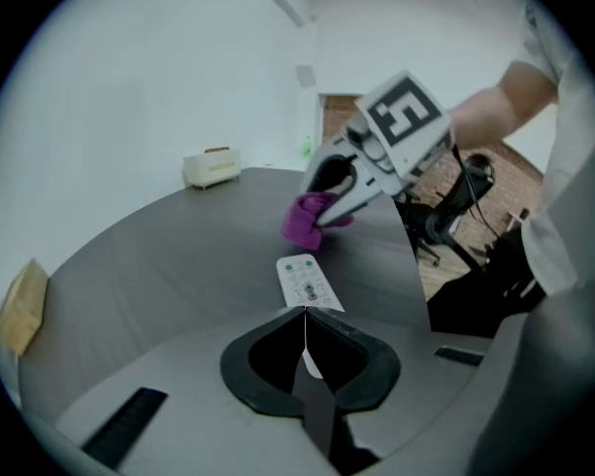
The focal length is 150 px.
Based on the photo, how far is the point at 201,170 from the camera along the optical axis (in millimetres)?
450

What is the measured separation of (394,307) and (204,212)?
431 millimetres

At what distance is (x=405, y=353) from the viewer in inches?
3.96

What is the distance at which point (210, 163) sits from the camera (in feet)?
1.512

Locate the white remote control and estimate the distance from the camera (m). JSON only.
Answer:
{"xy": [308, 283], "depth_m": 0.158}

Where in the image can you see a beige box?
(22, 309)

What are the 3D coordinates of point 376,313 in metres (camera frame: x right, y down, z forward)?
(0.087, 0.084, 0.140)

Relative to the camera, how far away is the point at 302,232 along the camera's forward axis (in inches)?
7.49

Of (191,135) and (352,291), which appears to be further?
(191,135)

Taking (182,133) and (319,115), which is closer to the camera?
(182,133)

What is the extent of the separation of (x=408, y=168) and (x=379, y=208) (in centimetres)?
31.2

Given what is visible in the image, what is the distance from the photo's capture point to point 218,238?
249mm

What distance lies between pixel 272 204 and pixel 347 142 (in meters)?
0.255

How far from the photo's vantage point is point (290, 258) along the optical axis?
0.188 m

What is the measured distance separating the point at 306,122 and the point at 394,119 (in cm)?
156.0

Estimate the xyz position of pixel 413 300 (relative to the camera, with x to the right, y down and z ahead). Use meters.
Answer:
(0.146, 0.079, 0.146)

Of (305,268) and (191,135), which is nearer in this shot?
(305,268)

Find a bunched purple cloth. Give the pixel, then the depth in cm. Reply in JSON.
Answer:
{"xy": [304, 219], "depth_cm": 18.1}

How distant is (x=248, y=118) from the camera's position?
70.8 cm

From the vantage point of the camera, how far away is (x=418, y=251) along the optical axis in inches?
54.79
